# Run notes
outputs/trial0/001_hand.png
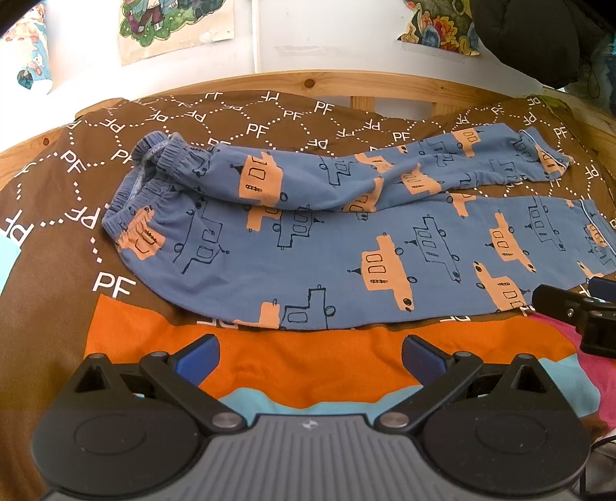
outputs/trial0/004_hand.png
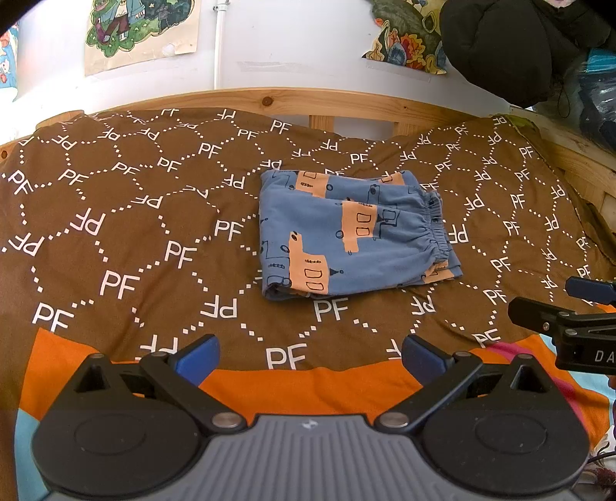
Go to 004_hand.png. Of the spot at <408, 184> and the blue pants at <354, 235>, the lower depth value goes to the blue pants at <354, 235>.
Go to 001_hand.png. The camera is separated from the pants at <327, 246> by 288 mm.
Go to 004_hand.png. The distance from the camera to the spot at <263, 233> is 286 mm.
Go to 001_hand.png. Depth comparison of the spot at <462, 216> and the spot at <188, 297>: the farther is the spot at <462, 216>.
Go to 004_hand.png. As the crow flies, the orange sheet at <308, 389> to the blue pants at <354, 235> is 175 mm.
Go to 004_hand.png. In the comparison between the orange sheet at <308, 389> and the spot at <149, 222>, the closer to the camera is the orange sheet at <308, 389>.
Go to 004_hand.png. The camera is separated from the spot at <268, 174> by 368 mm.
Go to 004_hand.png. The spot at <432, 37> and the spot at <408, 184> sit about 491 mm from each other.
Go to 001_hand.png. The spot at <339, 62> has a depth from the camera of 486 mm.
